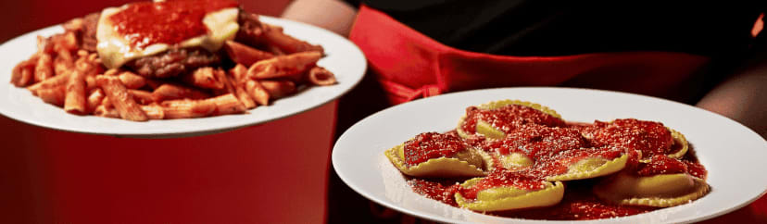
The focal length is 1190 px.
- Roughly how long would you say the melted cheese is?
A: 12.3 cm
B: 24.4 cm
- A
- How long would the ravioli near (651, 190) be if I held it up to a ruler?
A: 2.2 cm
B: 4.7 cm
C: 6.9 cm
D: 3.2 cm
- C
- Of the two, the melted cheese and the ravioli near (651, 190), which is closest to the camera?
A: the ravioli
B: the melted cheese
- A
